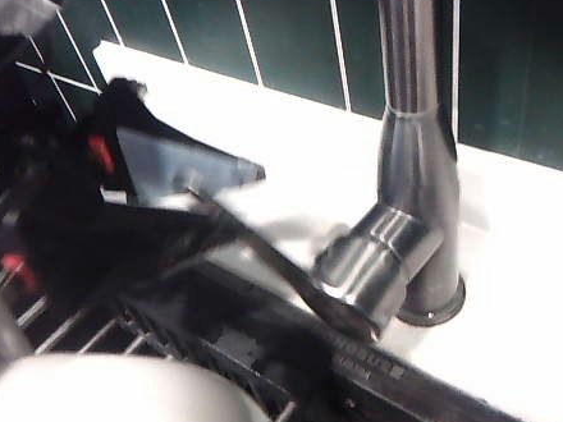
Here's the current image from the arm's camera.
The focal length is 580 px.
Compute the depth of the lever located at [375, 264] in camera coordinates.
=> 26.6 cm.
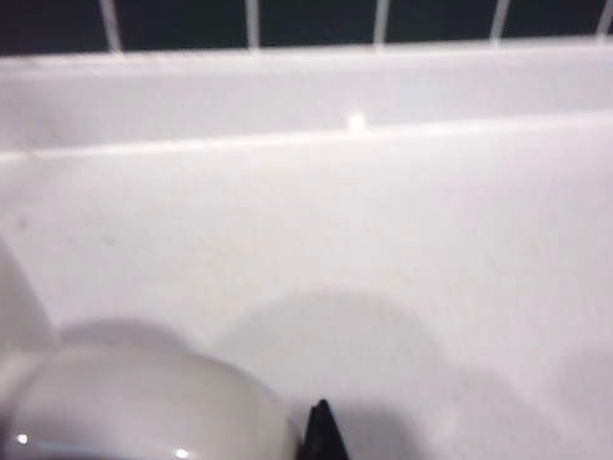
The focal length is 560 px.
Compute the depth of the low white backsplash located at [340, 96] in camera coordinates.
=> 35.0 cm.
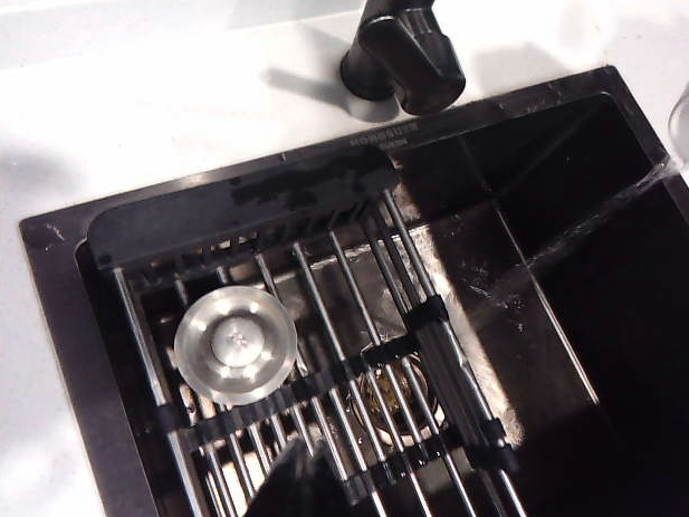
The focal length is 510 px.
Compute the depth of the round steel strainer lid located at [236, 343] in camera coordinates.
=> 36.5 cm.
